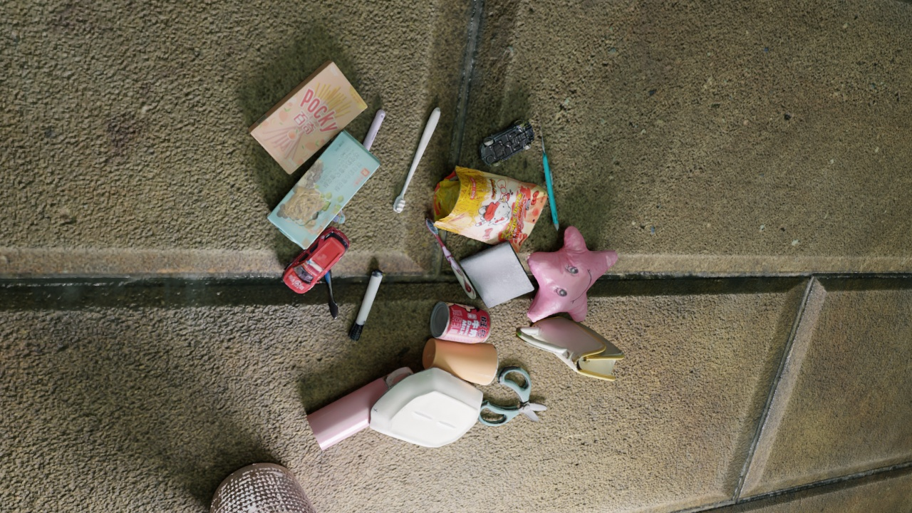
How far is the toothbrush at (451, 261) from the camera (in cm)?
114.3
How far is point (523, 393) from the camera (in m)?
1.305
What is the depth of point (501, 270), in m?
1.163
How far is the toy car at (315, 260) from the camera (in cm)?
101.8
